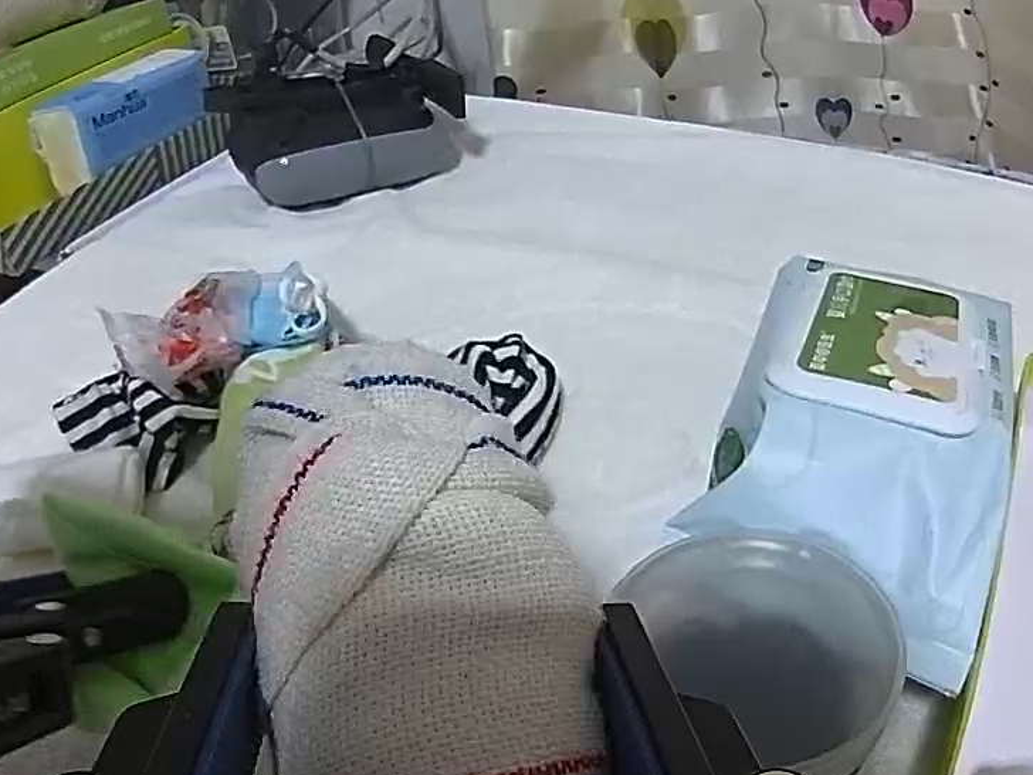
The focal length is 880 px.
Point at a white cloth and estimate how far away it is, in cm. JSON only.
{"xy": [424, 611], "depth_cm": 9.9}
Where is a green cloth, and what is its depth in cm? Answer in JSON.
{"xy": [94, 541], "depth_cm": 21.6}
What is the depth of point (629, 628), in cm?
10.5
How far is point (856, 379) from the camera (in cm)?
21.5
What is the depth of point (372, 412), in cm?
11.7
